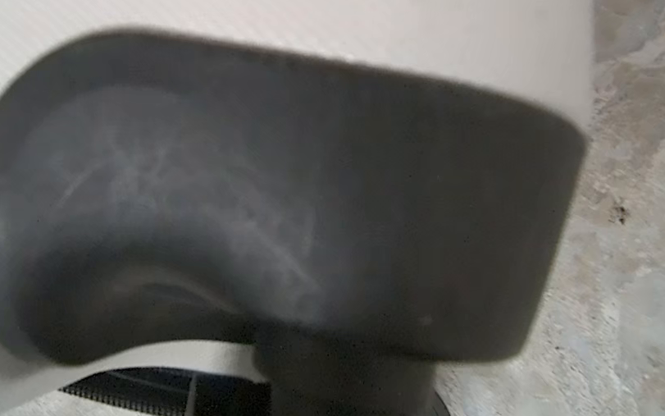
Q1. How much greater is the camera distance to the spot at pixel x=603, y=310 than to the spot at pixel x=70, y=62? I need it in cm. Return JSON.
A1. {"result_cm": 19.8}

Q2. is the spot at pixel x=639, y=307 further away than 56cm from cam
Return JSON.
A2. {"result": false}

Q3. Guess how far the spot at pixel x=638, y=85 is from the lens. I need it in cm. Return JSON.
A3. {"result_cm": 25.6}

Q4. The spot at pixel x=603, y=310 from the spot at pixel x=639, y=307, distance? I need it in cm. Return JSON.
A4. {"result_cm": 1.4}

